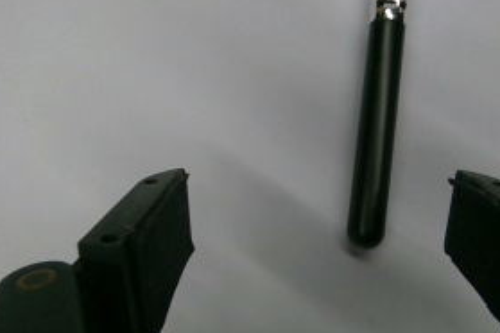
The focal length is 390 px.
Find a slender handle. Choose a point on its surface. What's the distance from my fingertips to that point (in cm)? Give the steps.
Where the fingertips would meet: pixel (315, 201), depth ≈ 11.2 cm
Slender handle: pixel (373, 162), depth ≈ 12.2 cm
Ahead = object depth - fingertip depth = 12.2 - 11.2 = 1.0 cm
Right of the fingertips ≈ 1.9 cm
Down from the fingertips ≈ -1.2 cm
Total distance = √(ahead² + right² + down²) = √(1.0² + 1.9² + (-1.2)²) = 2.5 cm
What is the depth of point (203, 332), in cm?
12.7
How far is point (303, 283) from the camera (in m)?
0.129
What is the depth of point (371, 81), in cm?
12.8
